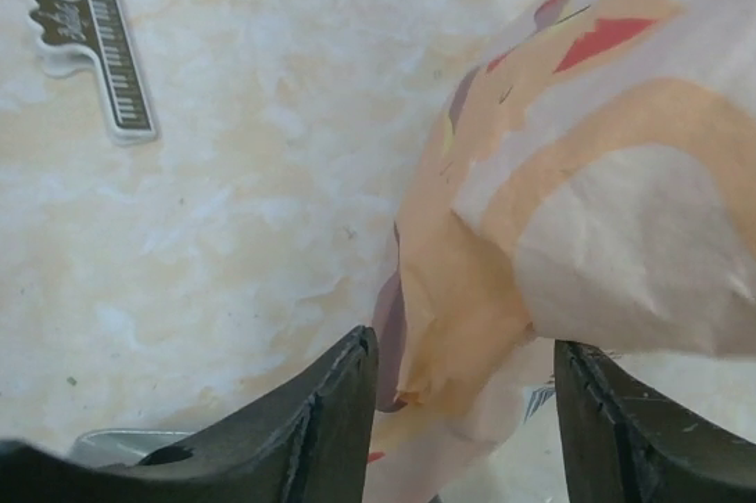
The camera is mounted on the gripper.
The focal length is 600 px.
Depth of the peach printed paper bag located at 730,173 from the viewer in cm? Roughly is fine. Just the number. 11
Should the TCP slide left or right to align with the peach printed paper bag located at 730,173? right
